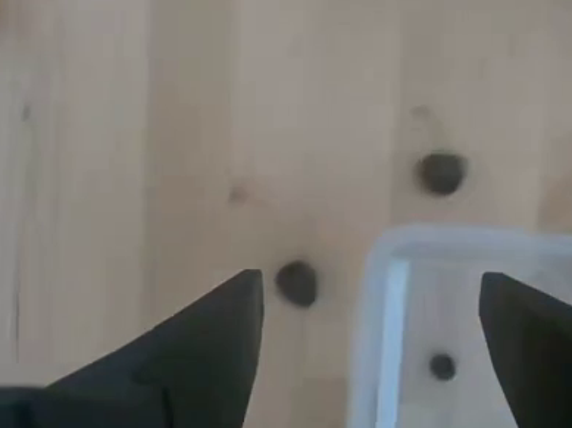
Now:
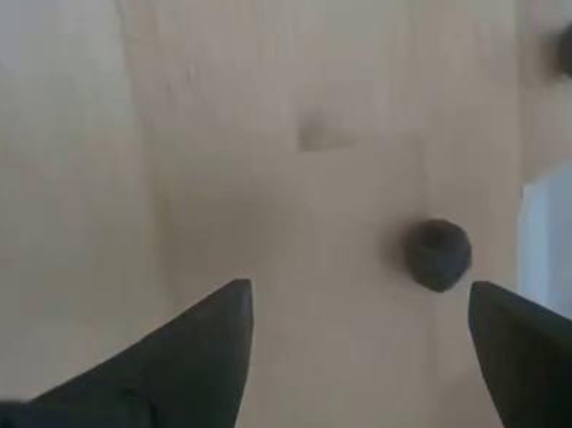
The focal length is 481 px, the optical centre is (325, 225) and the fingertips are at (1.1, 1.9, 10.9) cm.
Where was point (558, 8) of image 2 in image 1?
[424, 145]
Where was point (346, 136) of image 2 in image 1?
[259, 199]
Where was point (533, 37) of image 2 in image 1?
[405, 162]
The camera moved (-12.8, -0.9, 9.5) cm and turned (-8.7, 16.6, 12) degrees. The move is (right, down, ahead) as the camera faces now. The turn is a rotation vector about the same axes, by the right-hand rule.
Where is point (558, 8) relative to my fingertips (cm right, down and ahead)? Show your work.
Same point in image 1: (424, 145)
Lens distortion: small
Without the rotation = (424, 145) rotated by (8.7, -16.6, -12) degrees = (258, 64)
Parallax in x = 258 - 558 = -300 px
Pixels from centre = 258 - 325 = -67 px
Depth = (focal length · move right - pixels from centre · move ahead) / parallax = (481 · (-12.8) - (-67) · 9.5) / (-300) = (-6156.8 - (-636.5)) / (-300) = -5520.3 / (-300) = 18.4 cm
Right of the camera = (x - centre x) · depth / focal length = (558 - 325) · 18.4 / 481 = 8.9 cm
Down from the camera = (y - centre y) · depth / focal length = (8 - 225) · 18.4 / 481 = -8.3 cm
Offset = (right, down, depth) - fingertips = (8.9, -8.3, 18.4) - (1.1, 1.9, 10.9) = (7.8, -10.2, 7.5) cm
Would closing now pinch that exact spot? no
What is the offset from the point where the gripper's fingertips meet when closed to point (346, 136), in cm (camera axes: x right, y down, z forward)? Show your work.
Same point in image 1: (259, 199)
Lens distortion: small
Without the rotation = (259, 199) rotated by (8.7, -16.6, -12) degrees = (92, 151)
Parallax in x = 92 - 346 = -254 px
Pixels from centre = 92 - 325 = -233 px
Depth = (focal length · move right - pixels from centre · move ahead) / parallax = (481 · (-12.8) - (-233) · 9.5) / (-254) = (-6156.8 - (-2213.5)) / (-254) = -3943.3 / (-254) = 15.5 cm
Right of the camera = (x - centre x) · depth / focal length = (346 - 325) · 15.5 / 481 = 0.7 cm
Down from the camera = (y - centre y) · depth / focal length = (136 - 225) · 15.5 / 481 = -2.9 cm
Offset = (right, down, depth) - fingertips = (0.7, -2.9, 15.5) - (1.1, 1.9, 10.9) = (-0.4, -4.8, 4.6) cm
Would closing now pinch that exact spot? no
